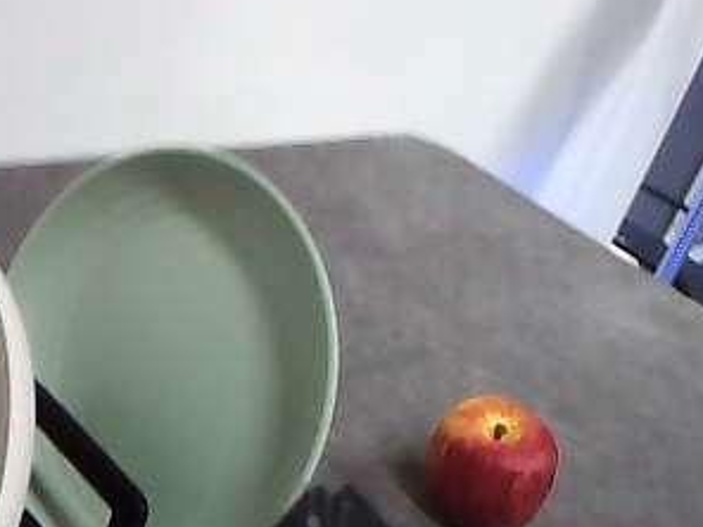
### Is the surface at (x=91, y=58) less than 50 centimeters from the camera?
No

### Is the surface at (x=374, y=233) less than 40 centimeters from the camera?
No

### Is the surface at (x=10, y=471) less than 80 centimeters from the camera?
Yes

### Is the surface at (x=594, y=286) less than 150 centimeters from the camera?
Yes

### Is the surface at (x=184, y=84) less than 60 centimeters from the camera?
No

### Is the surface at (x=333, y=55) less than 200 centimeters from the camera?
Yes

